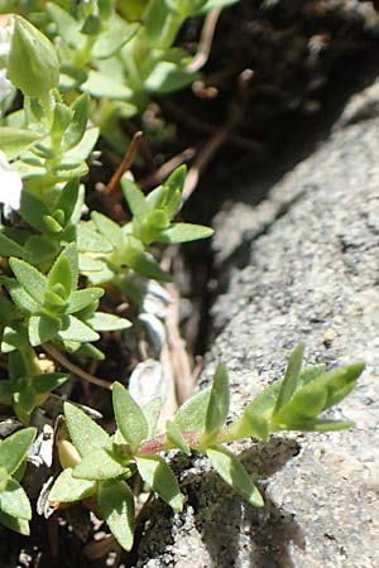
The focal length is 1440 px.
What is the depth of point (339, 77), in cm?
24.0
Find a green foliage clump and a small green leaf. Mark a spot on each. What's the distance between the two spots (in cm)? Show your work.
Green foliage clump: pixel (188, 438), depth ≈ 17.1 cm
Small green leaf: pixel (217, 403), depth ≈ 16.5 cm
Difference across the image ≈ 0.6 cm
Depth difference = 17.1 − 16.5 = 0.6 cm
Straight-line distance = √(difference across the image² + depth difference²) = √(0.6² + 0.6²) = 0.8 cm
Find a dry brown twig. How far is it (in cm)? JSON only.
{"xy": [217, 138], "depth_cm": 23.7}
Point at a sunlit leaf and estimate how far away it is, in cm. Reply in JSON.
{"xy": [118, 510], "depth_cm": 17.1}
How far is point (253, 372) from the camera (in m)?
0.186
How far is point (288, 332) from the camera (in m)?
0.191
